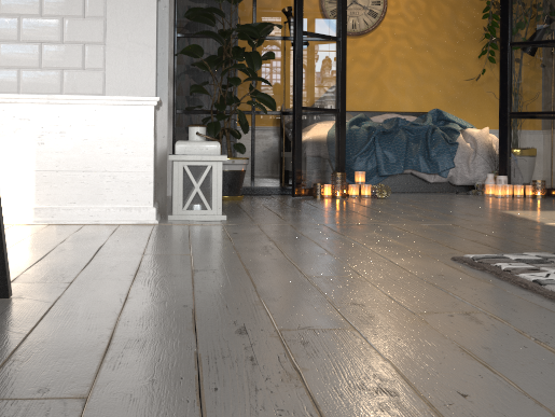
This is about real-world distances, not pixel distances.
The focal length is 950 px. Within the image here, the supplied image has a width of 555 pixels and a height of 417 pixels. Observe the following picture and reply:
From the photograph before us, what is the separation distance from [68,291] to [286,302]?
558mm

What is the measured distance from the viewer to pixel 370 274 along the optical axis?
2.75 metres

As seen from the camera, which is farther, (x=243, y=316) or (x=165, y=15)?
(x=165, y=15)

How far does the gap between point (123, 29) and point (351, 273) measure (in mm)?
2163

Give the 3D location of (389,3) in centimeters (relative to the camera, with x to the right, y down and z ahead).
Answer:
(120, -219, 1005)

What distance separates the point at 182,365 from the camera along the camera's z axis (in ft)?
5.22

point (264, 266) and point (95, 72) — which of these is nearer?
point (264, 266)

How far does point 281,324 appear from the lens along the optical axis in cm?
195

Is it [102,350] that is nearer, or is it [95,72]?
[102,350]

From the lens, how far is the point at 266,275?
273 cm

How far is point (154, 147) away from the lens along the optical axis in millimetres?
4641

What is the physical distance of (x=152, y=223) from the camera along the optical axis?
4493mm

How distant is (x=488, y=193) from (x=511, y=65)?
3.43ft

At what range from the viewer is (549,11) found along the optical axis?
7.22 meters

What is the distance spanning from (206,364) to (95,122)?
9.96ft

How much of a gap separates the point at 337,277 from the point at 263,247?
2.78 ft

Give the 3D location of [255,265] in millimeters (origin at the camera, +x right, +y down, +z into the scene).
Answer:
(-65, 175, 2965)

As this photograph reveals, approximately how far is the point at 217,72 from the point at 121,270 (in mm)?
4651

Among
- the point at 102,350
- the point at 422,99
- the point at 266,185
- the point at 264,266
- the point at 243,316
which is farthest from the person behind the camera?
the point at 422,99

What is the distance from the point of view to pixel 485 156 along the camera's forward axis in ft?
26.0

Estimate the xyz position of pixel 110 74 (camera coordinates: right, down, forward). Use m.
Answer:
(-0.77, -0.62, 4.45)

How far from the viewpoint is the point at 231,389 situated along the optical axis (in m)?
1.44

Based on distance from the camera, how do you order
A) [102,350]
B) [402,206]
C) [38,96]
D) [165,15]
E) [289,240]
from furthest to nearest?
[402,206] → [165,15] → [38,96] → [289,240] → [102,350]
